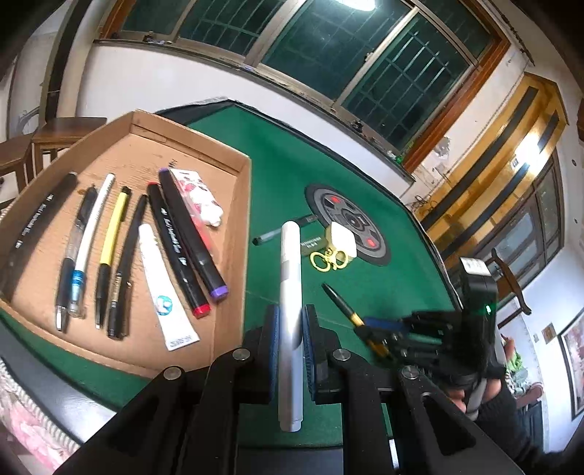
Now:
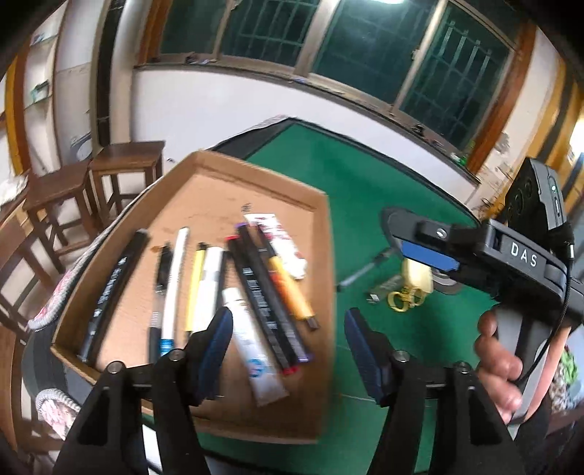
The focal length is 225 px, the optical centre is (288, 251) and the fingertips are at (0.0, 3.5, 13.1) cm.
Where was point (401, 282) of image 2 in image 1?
[323, 243]
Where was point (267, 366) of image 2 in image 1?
[177, 305]
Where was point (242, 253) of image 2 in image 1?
[162, 198]
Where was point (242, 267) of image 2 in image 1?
[160, 209]
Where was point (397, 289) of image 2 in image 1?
[319, 250]
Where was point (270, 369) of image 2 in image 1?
[179, 309]
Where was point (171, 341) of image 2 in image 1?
[83, 273]
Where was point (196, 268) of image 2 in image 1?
[116, 209]
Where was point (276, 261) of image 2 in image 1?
[193, 207]
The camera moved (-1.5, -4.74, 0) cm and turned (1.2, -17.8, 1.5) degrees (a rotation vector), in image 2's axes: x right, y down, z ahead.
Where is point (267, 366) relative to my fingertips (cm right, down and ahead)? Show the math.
In image 1: (177, 305)
Lens distortion: too large to triangulate
Estimated depth ≈ 16.1 cm
Right of the camera ≈ -1.7 cm
Down from the camera ≈ 9.1 cm
Offset = (right, down, depth) - fingertips = (-1.7, 9.1, 16.1) - (0.0, 3.5, 13.1) = (-1.7, 5.6, 3.0) cm
Between the fingers? no
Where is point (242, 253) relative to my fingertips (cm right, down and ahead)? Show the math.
In image 1: (162, 198)
Lens distortion: too large to triangulate
Estimated depth ≈ 21.4 cm
Right of the camera = (x - centre x) * depth / focal length = (242 - 288) * 21.4 / 225 = -4.4 cm
Down from the camera = (y - centre y) * depth / focal length = (253 - 251) * 21.4 / 225 = 0.2 cm
Offset = (right, down, depth) - fingertips = (-4.4, 0.2, 21.4) - (0.0, 3.5, 13.1) = (-4.4, -3.3, 8.3) cm
Between the fingers? no
